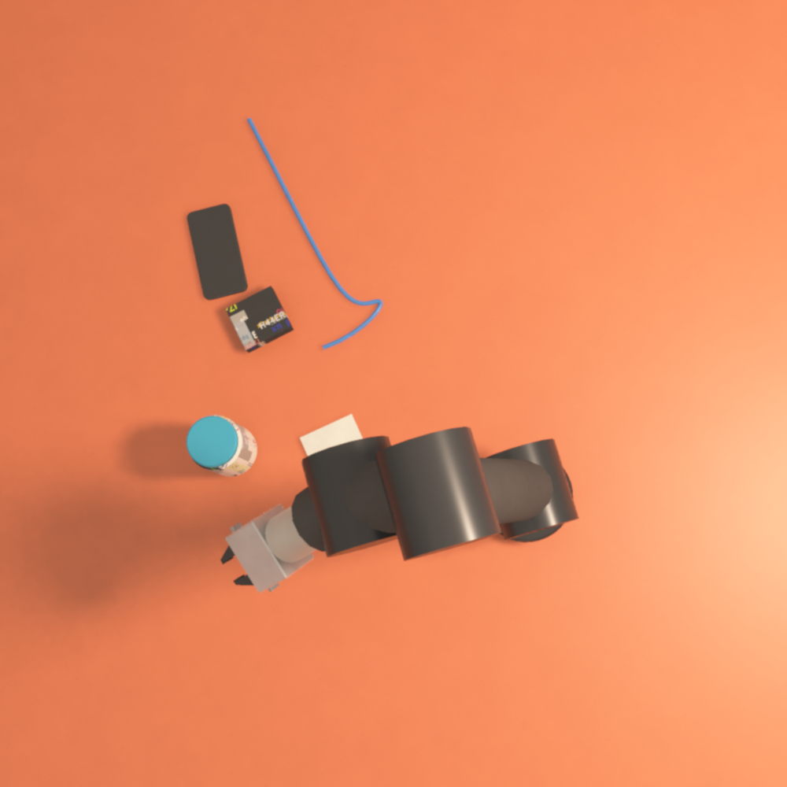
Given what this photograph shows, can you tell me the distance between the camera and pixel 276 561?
128.5cm

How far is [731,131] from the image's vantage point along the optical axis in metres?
1.674

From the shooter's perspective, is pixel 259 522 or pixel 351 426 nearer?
pixel 259 522

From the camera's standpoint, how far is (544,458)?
4.692 ft

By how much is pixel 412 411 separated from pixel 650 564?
0.404 m

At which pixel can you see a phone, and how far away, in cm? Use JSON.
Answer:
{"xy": [217, 252], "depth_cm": 170.2}

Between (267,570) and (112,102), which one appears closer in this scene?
(267,570)

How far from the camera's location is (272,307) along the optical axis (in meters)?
1.664

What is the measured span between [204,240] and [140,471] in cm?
36.3

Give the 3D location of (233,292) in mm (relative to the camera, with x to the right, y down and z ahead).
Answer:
(-242, -153, 1690)

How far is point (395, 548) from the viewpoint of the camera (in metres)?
1.619

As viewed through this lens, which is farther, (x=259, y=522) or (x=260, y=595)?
(x=260, y=595)

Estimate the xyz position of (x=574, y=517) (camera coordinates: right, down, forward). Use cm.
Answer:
(23.2, 15.9, 143.2)

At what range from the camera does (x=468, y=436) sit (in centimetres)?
109.3

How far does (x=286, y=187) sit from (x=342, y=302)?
20.1 cm

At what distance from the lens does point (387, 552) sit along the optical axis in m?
1.618

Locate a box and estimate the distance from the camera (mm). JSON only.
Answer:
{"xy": [259, 319], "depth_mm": 1663}

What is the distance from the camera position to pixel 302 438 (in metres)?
1.649

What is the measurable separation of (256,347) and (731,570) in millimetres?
758
